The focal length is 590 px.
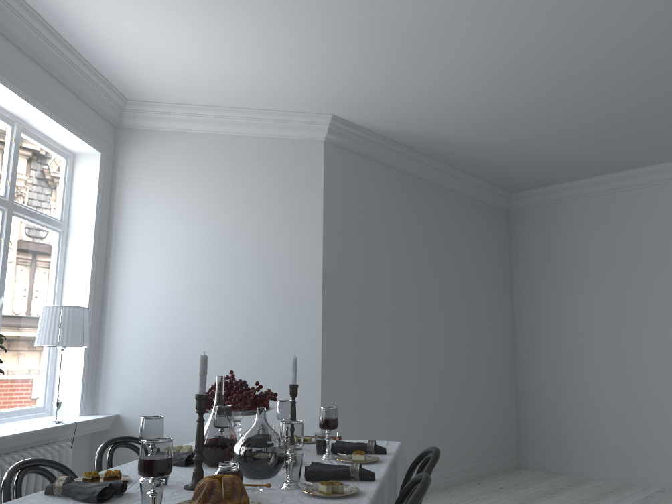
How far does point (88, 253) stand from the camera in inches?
182

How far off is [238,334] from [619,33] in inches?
138

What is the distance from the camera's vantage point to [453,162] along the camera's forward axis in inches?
251

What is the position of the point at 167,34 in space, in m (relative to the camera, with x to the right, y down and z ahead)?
(-1.11, -1.42, 3.90)

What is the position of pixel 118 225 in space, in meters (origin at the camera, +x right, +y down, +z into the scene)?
(-1.77, -0.22, 4.84)

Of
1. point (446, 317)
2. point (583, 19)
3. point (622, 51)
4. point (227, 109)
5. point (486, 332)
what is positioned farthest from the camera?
point (486, 332)

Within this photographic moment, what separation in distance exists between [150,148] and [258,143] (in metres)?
0.90

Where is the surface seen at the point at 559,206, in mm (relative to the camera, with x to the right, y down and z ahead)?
(2714, -557, 7200)

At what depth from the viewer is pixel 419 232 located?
20.2ft

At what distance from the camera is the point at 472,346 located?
6642mm

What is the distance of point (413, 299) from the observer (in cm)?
593

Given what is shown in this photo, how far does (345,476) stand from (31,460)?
1.11 meters

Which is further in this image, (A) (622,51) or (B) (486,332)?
(B) (486,332)

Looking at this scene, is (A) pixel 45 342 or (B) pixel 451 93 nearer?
(A) pixel 45 342

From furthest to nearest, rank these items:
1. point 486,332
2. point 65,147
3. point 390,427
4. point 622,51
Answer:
point 486,332
point 390,427
point 65,147
point 622,51

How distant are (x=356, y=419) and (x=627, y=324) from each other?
133 inches

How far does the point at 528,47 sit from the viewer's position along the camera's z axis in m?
4.02

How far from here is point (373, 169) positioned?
5708 mm

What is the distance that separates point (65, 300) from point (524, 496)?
4426mm

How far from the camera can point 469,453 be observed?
6347 millimetres

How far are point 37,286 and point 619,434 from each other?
5878mm

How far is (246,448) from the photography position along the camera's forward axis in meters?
2.06
